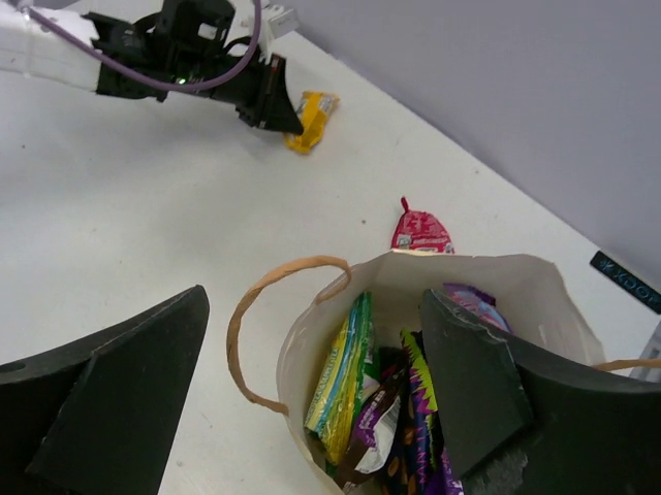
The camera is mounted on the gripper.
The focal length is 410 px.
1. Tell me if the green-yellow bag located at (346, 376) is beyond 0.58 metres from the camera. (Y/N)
N
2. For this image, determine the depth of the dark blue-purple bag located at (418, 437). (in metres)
0.292
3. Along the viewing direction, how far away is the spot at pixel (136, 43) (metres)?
0.438
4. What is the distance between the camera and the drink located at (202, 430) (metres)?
No drink in this image
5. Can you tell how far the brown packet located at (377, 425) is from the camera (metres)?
0.303
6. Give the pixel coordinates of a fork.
Fork not visible
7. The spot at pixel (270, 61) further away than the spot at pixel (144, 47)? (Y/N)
Y
